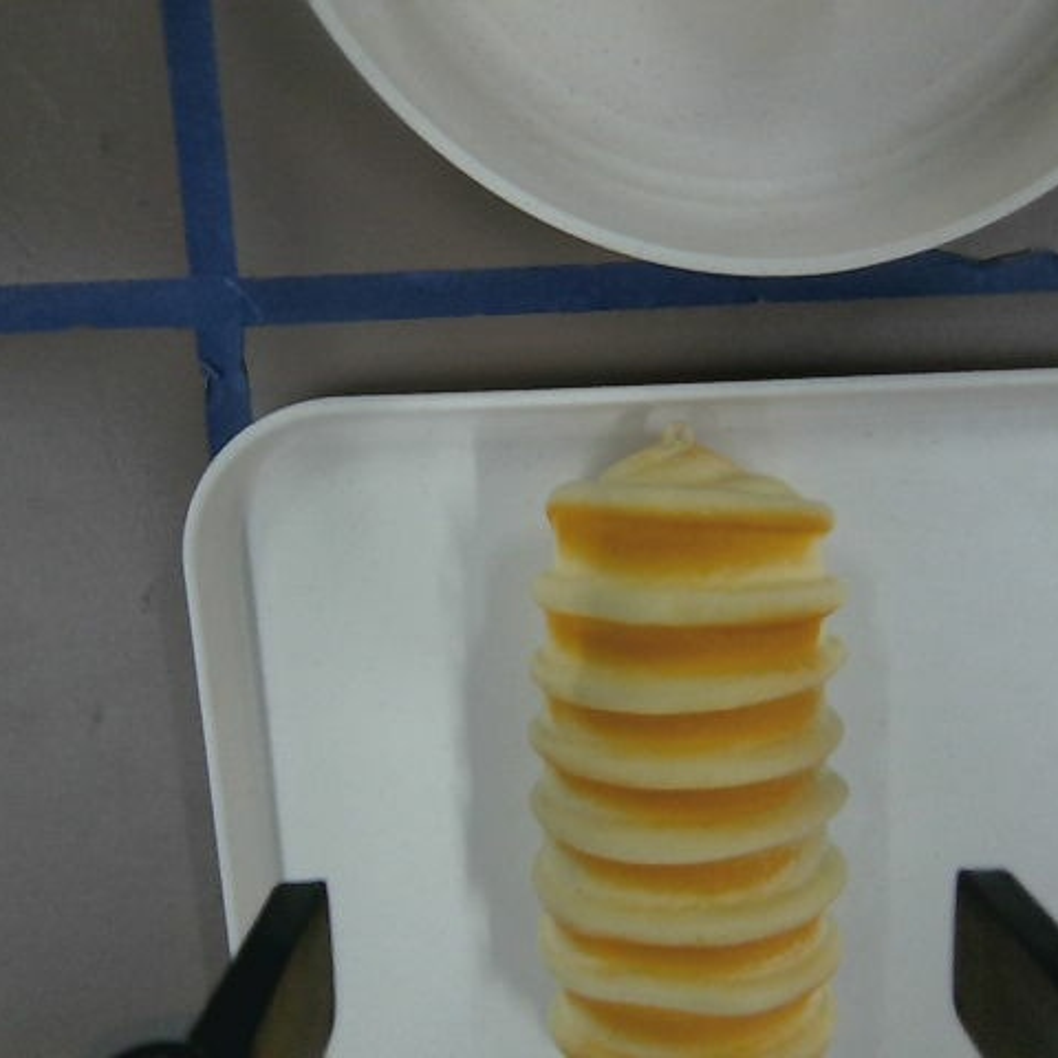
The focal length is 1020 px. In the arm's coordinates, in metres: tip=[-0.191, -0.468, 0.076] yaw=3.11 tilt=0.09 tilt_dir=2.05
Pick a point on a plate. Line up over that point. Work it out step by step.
Plate: at (748, 137)
Going straight down, the gripper lands at: (613, 791)
Error right in the image ≈ 0.031 m
Error up in the image ≈ 0.128 m
Image right, in the arm's axes = (cos(yaw), sin(yaw)) = (cos(3.11), sin(3.11)) = (-1.000, 0.032)
Image up, in the arm's axes = (-sin(yaw), cos(yaw)) = (-0.032, -1.000)
Move = error right × image right + error up × image up = 0.031 × (-1.000, 0.032) + 0.128 × (-0.032, -1.000) = (-0.035, -0.127) m
Target = tip + move = (-0.191, -0.468) + (-0.035, -0.127) = (-0.226, -0.595) m
Length of the move = √((-0.035)² + (-0.127)²) = 0.132 m
Lined up to begin with (within 0.02 m)? 0.132 ≥ 0.02, so no
